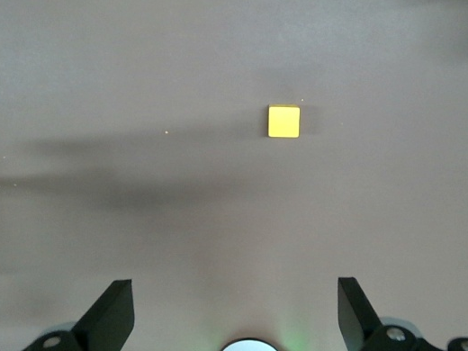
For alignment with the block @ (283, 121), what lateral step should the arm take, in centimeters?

Roughly 5.5 centimeters to the right.

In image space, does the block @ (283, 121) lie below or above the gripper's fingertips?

The block @ (283, 121) appears above the gripper's fingertips in the picture.

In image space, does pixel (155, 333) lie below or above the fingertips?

Pixel (155, 333) appears below the fingertips in the picture.

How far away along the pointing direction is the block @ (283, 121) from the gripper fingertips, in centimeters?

Around 41.9 centimeters to go.

